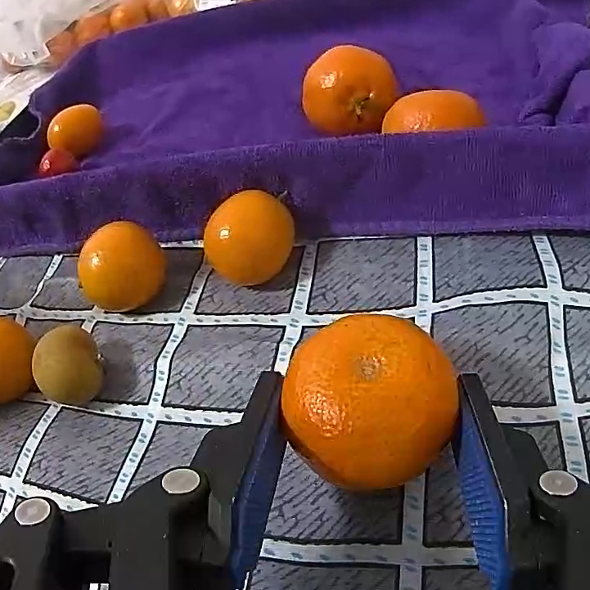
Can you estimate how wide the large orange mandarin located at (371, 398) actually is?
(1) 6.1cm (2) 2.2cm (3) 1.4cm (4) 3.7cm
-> 4
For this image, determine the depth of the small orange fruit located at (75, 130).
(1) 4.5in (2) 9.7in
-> 2
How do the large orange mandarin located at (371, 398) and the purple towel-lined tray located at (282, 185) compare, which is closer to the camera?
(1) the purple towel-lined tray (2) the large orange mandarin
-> 2
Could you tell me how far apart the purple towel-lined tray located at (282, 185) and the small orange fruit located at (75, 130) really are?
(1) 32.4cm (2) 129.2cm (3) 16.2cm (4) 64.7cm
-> 3
